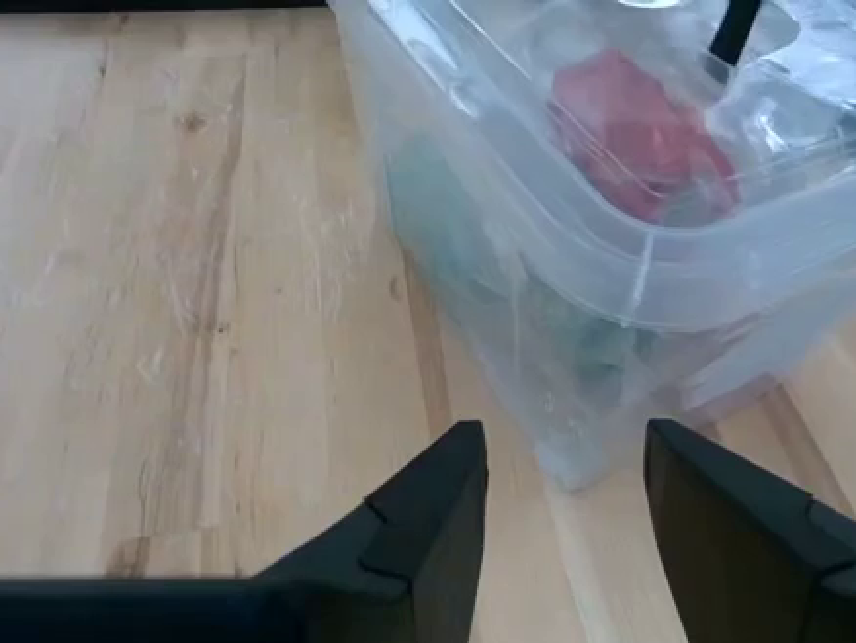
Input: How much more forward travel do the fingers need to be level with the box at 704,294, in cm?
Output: about 6.0 cm
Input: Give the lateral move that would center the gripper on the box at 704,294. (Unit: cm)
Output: 3.9 cm to the right
